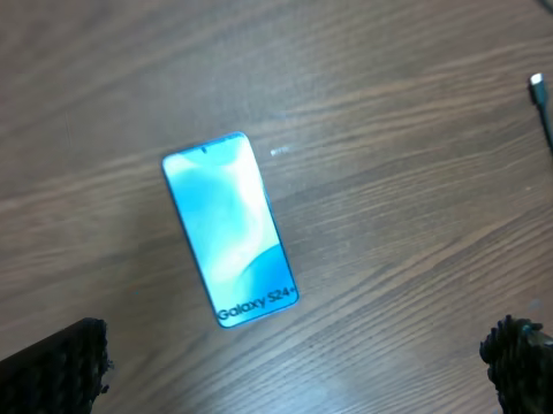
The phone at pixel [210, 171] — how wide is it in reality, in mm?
~75 millimeters
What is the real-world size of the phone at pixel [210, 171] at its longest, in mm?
~157 millimeters
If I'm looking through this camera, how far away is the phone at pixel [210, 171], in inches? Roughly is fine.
~12 inches
